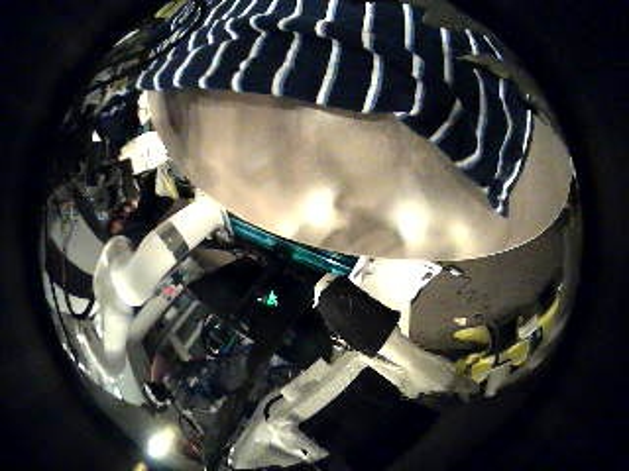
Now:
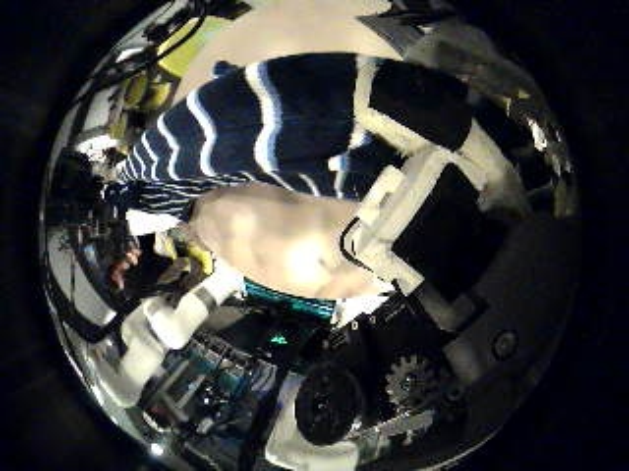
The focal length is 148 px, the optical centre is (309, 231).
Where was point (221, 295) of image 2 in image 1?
[195, 235]
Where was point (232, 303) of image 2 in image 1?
[215, 245]
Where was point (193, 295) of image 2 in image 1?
[156, 234]
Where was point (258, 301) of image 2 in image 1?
[248, 243]
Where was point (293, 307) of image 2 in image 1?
[293, 257]
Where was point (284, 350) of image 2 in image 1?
[271, 316]
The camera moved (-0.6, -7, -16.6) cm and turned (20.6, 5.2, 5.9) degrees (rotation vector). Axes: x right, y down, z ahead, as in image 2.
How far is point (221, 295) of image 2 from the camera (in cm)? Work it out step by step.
In image 1: (195, 235)
Lens distortion: too large to triangulate
Estimated depth ≈ 40.5 cm
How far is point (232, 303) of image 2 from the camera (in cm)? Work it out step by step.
In image 1: (215, 245)
Lens distortion: too large to triangulate
Estimated depth ≈ 49.1 cm
